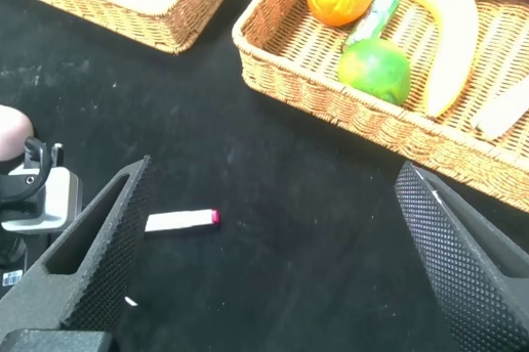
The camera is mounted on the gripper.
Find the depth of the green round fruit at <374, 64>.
About 30.1 cm.

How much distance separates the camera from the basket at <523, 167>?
About 25.5 cm.

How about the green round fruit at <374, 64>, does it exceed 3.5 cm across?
Yes.

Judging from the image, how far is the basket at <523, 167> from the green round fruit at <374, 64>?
About 14.5 cm.

